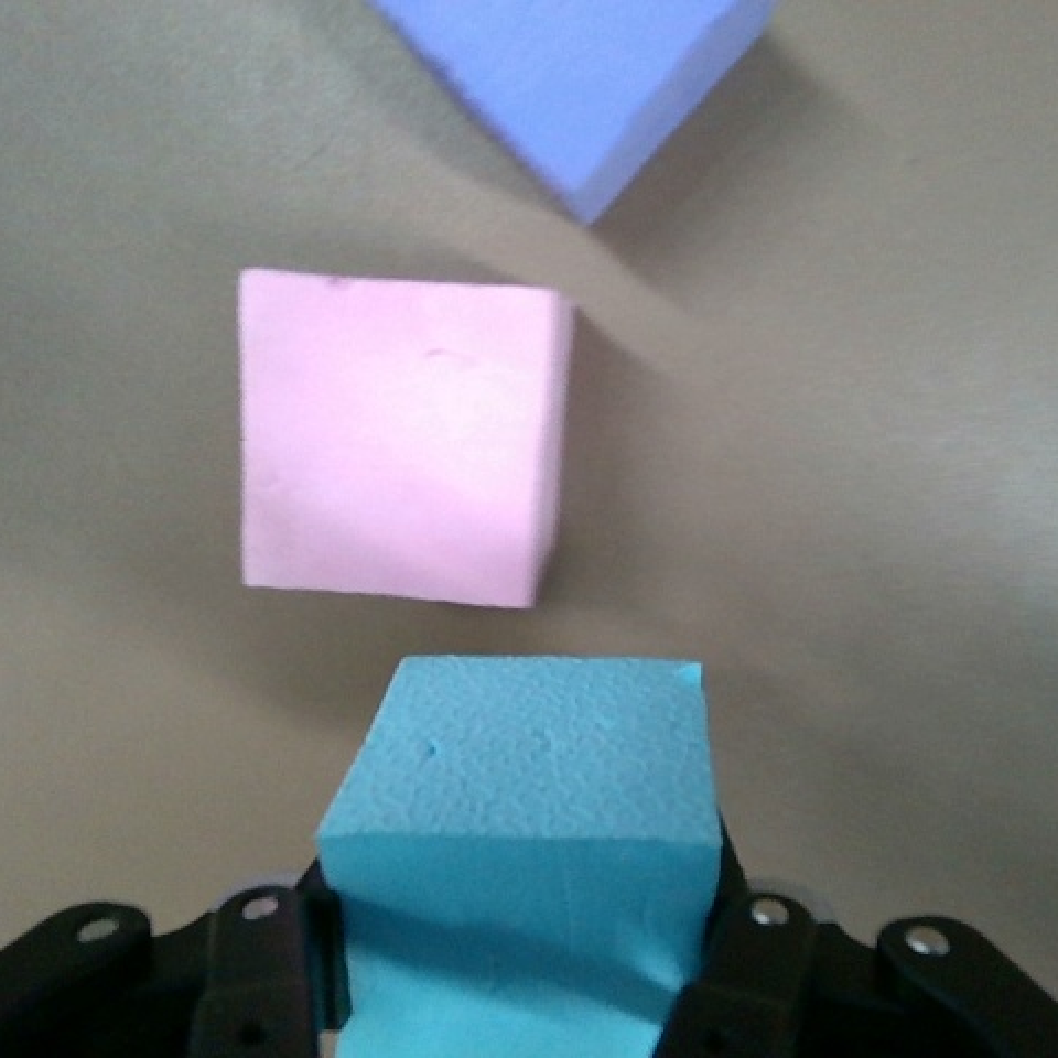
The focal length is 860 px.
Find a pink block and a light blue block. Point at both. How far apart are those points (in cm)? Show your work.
Pink block: pixel (402, 402), depth ≈ 16.4 cm
Light blue block: pixel (521, 832), depth ≈ 11.5 cm
Gap across the image ≈ 7.1 cm
Depth gap = 16.4 - 11.5 = 4.9 cm
Total distance = sqrt(gap across the image^2 + depth gap^2) = sqrt(7.1^2 + 4.9^2) = 8.6 cm
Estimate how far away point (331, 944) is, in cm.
12.5
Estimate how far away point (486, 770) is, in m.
0.13
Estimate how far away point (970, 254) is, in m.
0.21
